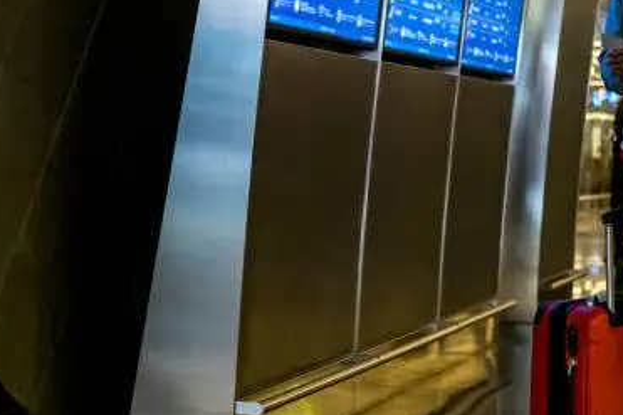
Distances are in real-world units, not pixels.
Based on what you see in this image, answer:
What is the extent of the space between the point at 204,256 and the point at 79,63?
95 cm

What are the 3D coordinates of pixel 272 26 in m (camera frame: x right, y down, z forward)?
(-0.14, -0.66, 4.42)

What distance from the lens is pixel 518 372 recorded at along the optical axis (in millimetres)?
6602

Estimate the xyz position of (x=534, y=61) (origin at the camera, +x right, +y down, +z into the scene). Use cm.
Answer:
(150, -98, 810)

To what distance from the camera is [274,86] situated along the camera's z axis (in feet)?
14.5

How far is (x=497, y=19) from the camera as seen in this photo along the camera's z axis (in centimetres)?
725

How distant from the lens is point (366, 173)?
17.9 ft

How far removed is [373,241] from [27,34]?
1963 mm

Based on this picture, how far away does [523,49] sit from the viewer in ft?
26.0

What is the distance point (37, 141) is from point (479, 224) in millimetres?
3482

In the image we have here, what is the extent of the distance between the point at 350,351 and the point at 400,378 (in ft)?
3.34

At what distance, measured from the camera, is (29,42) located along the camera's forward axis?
434cm

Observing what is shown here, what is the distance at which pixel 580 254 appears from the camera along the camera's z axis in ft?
51.2

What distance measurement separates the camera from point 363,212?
17.9 feet

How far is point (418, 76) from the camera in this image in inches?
236

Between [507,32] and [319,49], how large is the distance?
114 inches

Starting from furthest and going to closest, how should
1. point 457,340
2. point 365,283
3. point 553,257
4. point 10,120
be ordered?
point 553,257, point 457,340, point 365,283, point 10,120

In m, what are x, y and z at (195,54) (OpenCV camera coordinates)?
(-0.41, -0.54, 4.30)

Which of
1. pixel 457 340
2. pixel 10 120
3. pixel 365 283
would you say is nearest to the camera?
pixel 10 120

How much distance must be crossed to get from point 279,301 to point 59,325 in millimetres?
837

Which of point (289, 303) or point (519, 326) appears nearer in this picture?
point (289, 303)

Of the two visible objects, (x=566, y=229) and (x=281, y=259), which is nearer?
(x=281, y=259)

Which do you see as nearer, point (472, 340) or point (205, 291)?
point (205, 291)
